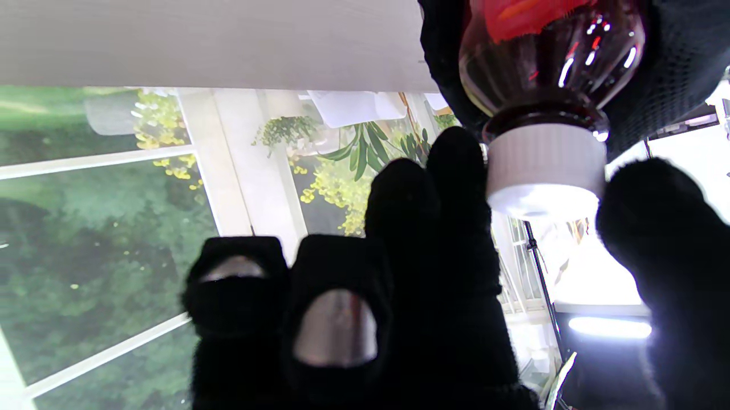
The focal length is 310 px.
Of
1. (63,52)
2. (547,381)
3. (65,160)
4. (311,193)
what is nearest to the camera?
(63,52)

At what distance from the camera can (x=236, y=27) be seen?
31.2 cm

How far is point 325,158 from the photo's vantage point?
1.907ft

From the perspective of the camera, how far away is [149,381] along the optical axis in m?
0.358

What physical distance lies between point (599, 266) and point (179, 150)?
3.354 meters

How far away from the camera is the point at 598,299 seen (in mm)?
2622

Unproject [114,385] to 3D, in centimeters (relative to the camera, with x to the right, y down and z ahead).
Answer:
(-28.2, 20.0, 33.5)

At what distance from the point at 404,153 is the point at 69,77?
1.974ft

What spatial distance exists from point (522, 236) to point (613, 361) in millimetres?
2070

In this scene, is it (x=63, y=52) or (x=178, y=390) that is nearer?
(x=63, y=52)

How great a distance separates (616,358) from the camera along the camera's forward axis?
2.421 metres

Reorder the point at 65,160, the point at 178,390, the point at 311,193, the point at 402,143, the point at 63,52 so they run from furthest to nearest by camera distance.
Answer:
the point at 402,143
the point at 311,193
the point at 178,390
the point at 65,160
the point at 63,52

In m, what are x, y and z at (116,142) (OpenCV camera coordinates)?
(-0.300, -0.071, 0.360)

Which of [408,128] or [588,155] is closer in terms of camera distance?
[588,155]

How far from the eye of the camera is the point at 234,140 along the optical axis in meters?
0.462

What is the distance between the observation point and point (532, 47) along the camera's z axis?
0.098 m

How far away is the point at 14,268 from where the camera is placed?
290mm

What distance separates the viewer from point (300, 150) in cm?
54.2

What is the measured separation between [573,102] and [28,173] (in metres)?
0.455

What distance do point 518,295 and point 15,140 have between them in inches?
50.96

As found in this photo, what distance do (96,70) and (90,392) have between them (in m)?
0.335

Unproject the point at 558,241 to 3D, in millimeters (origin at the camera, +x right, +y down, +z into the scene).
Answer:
(1367, 286, 2298)

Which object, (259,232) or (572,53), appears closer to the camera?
(572,53)
